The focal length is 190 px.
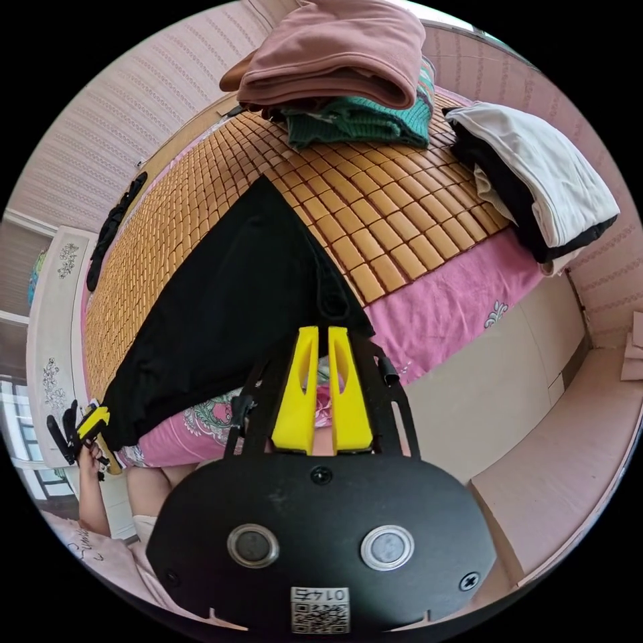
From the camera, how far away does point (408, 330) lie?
17.1 centimetres

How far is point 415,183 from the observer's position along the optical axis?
0.175 m

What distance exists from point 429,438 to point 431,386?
210 millimetres

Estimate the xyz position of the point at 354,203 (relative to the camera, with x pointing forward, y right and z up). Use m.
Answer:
(0.196, 0.038, 0.149)

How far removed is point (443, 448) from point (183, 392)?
2.758 ft

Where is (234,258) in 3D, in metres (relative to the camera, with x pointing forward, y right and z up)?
(0.221, -0.117, 0.091)

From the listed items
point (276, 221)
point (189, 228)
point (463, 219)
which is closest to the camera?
point (463, 219)

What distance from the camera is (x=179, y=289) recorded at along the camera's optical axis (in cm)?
24.8

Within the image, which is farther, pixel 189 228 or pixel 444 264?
pixel 189 228

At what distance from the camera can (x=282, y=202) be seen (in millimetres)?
216

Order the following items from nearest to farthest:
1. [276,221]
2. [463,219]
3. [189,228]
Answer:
[463,219], [276,221], [189,228]

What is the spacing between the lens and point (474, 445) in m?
0.511

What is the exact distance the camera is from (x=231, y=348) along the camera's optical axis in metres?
0.213

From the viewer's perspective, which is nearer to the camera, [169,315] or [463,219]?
[463,219]

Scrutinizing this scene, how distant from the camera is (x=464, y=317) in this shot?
0.162 m

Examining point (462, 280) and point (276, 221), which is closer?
point (462, 280)

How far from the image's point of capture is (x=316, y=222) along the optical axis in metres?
0.206

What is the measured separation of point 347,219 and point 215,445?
36.6 cm

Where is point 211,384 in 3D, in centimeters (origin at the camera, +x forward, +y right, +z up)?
(22.2, -15.1, -7.6)

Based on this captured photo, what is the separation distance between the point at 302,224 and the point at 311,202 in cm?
3.9

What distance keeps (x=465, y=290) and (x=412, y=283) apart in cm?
5.8

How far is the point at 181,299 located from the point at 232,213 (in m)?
0.154

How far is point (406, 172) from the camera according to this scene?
17.9cm
